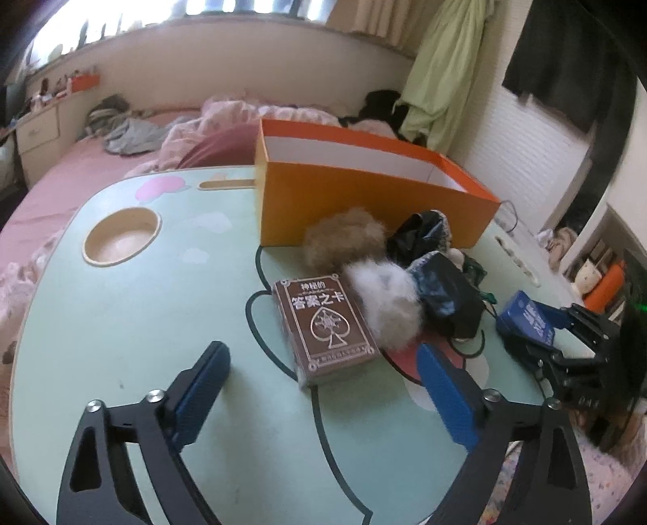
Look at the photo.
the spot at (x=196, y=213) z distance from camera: 0.188 m
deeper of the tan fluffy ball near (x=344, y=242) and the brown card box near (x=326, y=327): The tan fluffy ball
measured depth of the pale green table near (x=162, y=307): 0.122 m
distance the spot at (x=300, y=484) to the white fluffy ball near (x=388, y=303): 0.094 m
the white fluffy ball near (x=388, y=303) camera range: 0.116 m
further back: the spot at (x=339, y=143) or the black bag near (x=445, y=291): The spot at (x=339, y=143)
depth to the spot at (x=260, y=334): 0.127 m
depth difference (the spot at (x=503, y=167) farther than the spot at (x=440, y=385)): 0.610 m
